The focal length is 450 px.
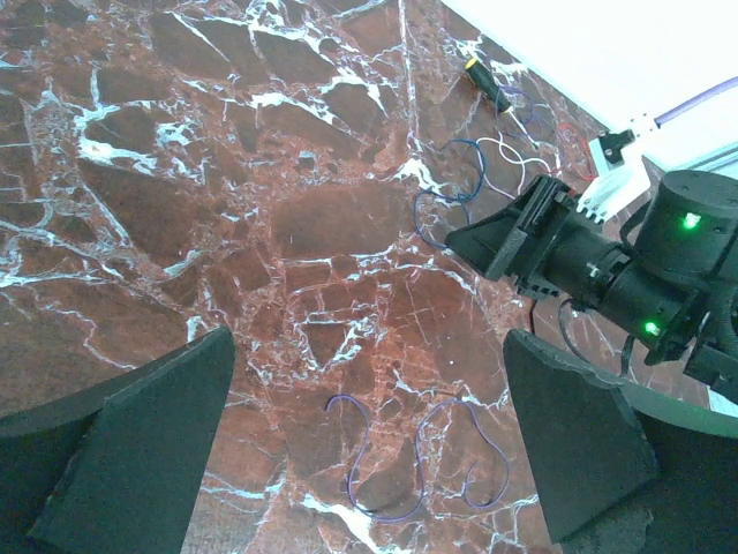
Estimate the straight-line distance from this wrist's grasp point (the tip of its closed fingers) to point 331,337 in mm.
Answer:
240

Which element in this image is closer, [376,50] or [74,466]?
[74,466]

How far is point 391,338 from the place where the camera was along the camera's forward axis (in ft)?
1.376

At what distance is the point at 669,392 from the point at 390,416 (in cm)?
50.8

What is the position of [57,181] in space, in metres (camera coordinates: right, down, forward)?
(-0.213, -0.066, 0.304)

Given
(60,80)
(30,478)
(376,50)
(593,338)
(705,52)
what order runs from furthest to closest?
1. (705,52)
2. (593,338)
3. (376,50)
4. (60,80)
5. (30,478)

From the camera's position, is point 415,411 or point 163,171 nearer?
point 163,171

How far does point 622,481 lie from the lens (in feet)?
0.261

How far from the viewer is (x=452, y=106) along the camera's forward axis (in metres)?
0.563

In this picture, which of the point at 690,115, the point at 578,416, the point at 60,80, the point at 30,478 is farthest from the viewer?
the point at 690,115

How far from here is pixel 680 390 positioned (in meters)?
0.686

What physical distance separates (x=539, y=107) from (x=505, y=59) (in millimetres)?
87

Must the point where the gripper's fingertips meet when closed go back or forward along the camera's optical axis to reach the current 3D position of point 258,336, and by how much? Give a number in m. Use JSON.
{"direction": "forward", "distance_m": 0.202}

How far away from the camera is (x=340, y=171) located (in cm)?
43.9

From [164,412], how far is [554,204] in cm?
34.4

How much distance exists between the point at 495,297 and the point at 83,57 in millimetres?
440

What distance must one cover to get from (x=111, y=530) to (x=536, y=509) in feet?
1.578

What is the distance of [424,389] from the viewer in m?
0.425

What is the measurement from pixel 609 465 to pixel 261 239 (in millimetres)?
327

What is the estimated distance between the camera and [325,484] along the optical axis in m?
0.350

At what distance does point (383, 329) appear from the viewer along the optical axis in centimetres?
41.7

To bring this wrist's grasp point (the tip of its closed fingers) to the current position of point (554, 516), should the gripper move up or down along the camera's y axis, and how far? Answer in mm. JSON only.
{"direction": "down", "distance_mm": 40}

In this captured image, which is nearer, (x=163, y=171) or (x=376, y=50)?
(x=163, y=171)

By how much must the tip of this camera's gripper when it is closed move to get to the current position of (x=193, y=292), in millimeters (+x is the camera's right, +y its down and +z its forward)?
(-125, -7, 184)

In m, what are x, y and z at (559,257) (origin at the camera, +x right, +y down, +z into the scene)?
(0.156, -0.017, 0.371)

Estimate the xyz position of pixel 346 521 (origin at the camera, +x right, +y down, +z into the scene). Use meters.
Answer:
(-0.019, 0.190, 0.351)

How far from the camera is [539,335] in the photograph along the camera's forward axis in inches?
21.12
